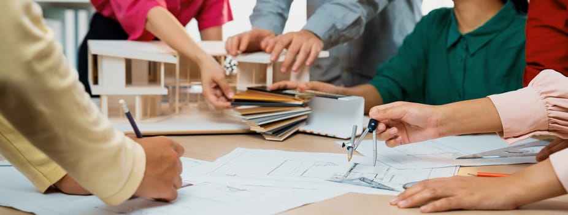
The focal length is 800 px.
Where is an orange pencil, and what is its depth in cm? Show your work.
Pixel: (489, 174)
Opposite edges: (467, 174), (509, 174)
Size in pixels = 509 - 467 = 42 px
True size ≈ 8.2 cm
Distance from the camera = focal length × true size / size in pixels = 800 × 8.2 / 42 = 156.2 cm
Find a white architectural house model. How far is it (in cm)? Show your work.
Pixel: (171, 85)
Opposite edges: (90, 83), (307, 79)
Size in pixels = √((307 - 90)² + (83 - 79)²) = 217 px
True size ≈ 59.1 cm
Distance from the camera = focal length × true size / size in pixels = 800 × 59.1 / 217 = 217.9 cm
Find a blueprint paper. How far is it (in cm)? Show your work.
Pixel: (312, 170)
Opposite edges: (207, 166), (454, 174)
Size in pixels = √((454 - 207)² + (174 - 166)²) = 247 px
True size ≈ 50.6 cm
Distance from the camera = focal length × true size / size in pixels = 800 × 50.6 / 247 = 163.9 cm
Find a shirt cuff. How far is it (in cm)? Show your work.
Pixel: (132, 177)
Opposite edges: (116, 204), (143, 150)
Size in pixels = √((143 - 116)² + (204 - 150)²) = 60 px
True size ≈ 10.1 cm
Distance from the camera = focal length × true size / size in pixels = 800 × 10.1 / 60 = 134.7 cm
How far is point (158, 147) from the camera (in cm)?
142.0
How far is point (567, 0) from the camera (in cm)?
194.1
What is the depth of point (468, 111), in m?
1.717
